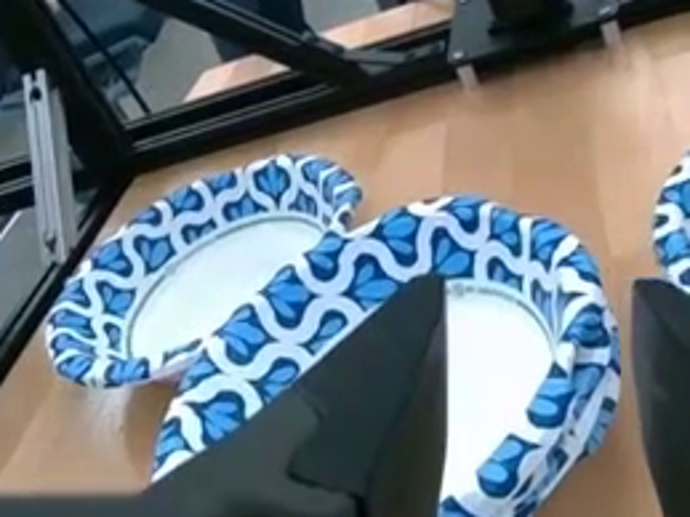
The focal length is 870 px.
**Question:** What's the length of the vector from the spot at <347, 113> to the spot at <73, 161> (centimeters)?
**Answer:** approximately 23.3 centimeters

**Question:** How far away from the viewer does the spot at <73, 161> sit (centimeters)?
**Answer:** approximately 73.4 centimeters

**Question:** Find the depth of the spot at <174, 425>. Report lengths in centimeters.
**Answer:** approximately 36.4 centimeters

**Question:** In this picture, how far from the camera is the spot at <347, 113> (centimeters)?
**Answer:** approximately 67.4 centimeters

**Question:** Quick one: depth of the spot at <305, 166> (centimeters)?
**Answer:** approximately 53.8 centimeters

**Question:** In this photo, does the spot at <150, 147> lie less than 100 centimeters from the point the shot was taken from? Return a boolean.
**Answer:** true

